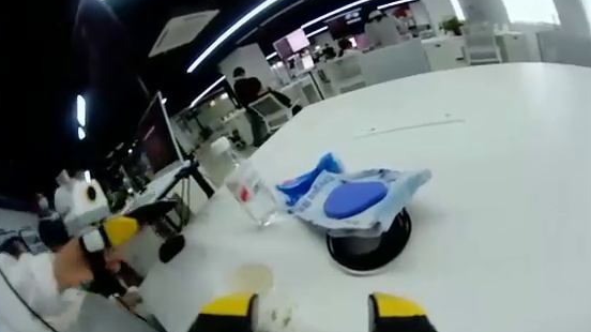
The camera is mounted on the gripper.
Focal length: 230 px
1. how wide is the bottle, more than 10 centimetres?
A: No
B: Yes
A: No
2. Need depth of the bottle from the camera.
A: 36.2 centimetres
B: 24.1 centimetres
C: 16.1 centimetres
A: 36.2 centimetres
